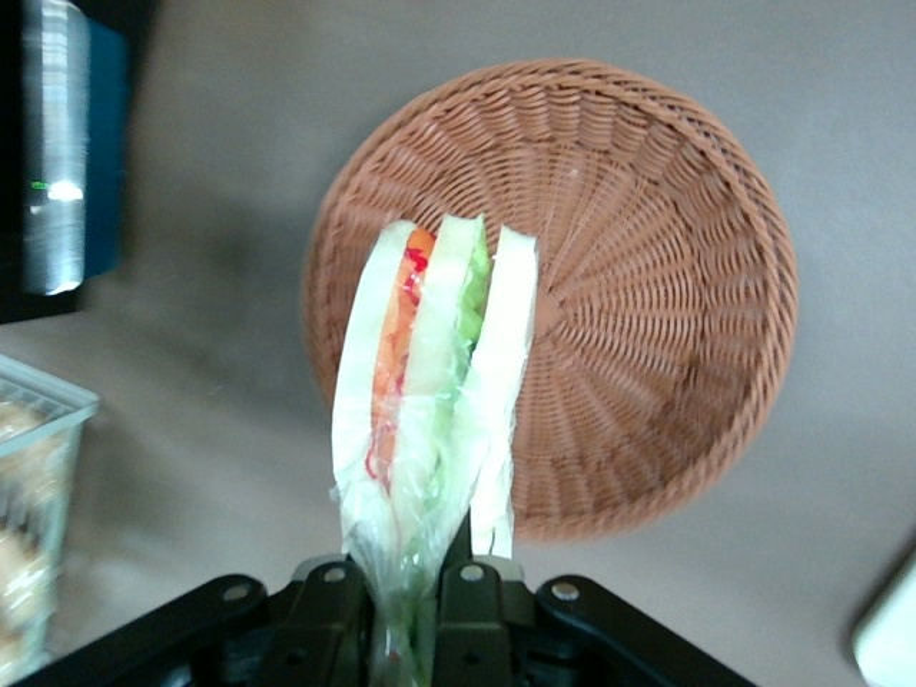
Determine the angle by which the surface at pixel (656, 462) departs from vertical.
32 degrees.
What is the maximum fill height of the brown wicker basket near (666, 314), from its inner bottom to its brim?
4.7 cm.
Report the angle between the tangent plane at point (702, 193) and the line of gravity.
27 degrees.
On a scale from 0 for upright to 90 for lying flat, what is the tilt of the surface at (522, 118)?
36 degrees.
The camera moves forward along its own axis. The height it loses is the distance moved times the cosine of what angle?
16 degrees.
